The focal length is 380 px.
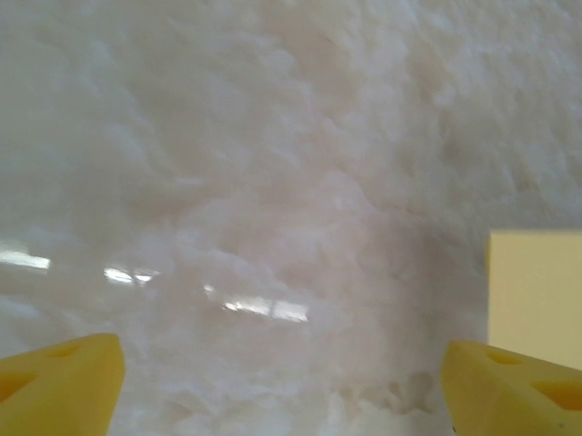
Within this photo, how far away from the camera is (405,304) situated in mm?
243

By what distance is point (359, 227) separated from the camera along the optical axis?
0.228 metres

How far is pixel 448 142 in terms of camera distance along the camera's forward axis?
0.269 meters

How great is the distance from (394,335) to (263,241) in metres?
0.109

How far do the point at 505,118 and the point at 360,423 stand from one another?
0.834ft

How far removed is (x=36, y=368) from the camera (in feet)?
0.229

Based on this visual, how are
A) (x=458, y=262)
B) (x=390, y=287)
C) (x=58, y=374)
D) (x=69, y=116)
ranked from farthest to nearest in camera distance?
(x=458, y=262) > (x=390, y=287) > (x=69, y=116) > (x=58, y=374)

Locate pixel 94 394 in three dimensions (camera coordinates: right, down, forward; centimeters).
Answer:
(-4.3, 3.8, 7.9)

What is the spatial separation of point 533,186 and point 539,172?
0.016 meters

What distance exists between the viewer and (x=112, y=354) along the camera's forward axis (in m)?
0.087

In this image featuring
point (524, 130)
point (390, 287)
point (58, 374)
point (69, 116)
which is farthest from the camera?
point (524, 130)

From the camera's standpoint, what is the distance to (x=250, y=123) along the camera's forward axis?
0.197 m

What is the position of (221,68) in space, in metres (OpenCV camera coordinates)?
(-0.036, -0.077, 0.190)

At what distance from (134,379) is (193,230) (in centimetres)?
7.1

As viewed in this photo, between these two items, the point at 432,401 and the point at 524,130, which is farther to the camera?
the point at 524,130

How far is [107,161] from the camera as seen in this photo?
6.40 inches

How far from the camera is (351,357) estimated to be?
0.221m

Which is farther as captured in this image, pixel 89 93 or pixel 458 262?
pixel 458 262

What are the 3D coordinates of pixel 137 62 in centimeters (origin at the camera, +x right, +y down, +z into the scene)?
(-7.1, -7.2, 17.0)

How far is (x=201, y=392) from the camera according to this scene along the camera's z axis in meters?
0.178

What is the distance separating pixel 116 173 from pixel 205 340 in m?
0.088

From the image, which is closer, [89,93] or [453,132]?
[89,93]

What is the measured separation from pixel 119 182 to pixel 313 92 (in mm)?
118
